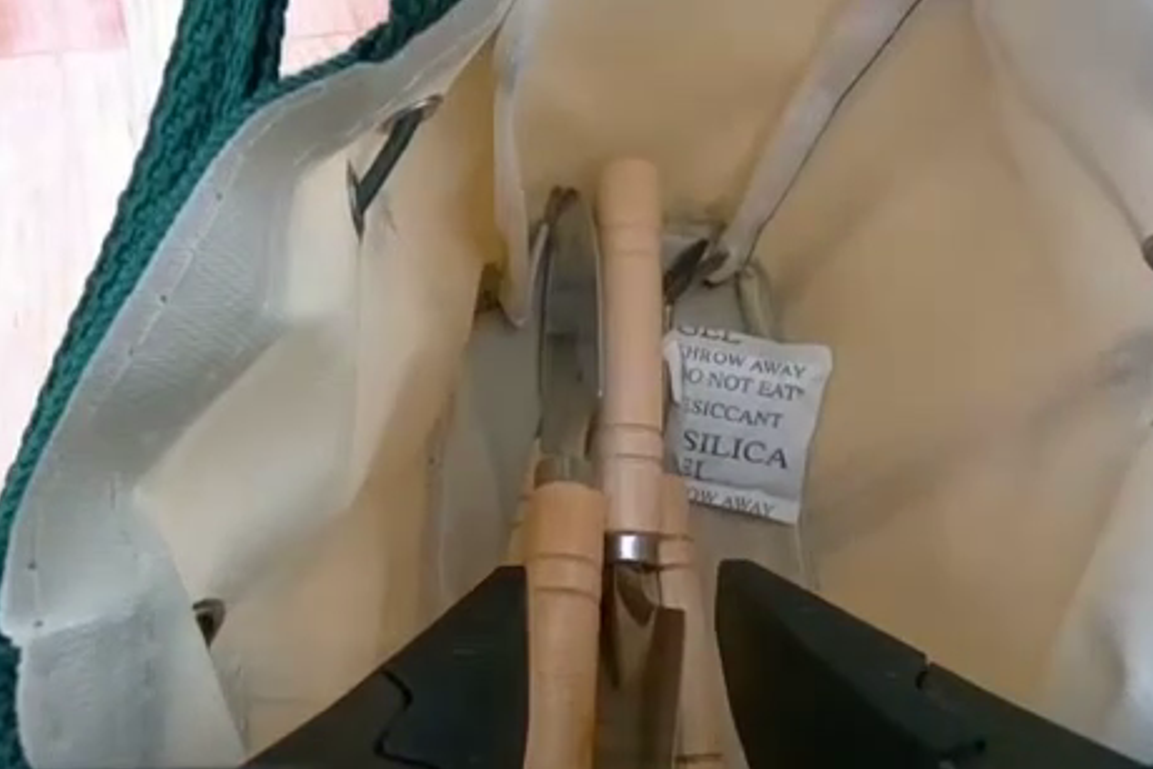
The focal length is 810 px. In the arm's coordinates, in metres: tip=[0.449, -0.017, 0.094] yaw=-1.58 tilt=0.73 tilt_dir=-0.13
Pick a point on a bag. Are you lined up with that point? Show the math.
Bag: pixel (1071, 161)
Spot straight below the gripper: (546, 666)
Error right in the picture ≈ 0.076 m
Error up in the picture ≈ 0.070 m
Picture right, in the arm's axes = (cos(yaw), sin(yaw)) = (cos(-1.58), sin(-1.58)) = (-0.009, -1.000)
Picture up, in the arm's axes = (-sin(yaw), cos(yaw)) = (1.000, -0.009)
Move = error right * picture right + error up * picture up = 0.076 * (-0.009, -1.000) + 0.070 * (1.000, -0.009) = (0.069, -0.077) m
New position = tip + move = (0.449, -0.017) + (0.069, -0.077) = (0.518, -0.094) m
Distance to move = sqrt(0.069^2 + (-0.077)^2) = 0.103 m
Lined up (within 0.02 m)? 0.103 >= 0.02, so no
